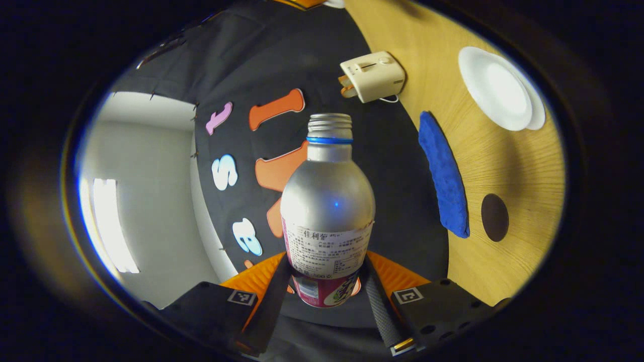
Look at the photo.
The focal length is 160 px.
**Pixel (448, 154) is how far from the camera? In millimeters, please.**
about 275 millimeters

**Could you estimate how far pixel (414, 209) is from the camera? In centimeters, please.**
about 44.9 centimeters

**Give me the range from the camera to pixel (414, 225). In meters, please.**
about 0.445 meters

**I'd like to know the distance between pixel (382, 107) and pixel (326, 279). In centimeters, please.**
about 61.8 centimeters

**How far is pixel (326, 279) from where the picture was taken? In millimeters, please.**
about 95 millimeters

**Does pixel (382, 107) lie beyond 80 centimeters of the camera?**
no

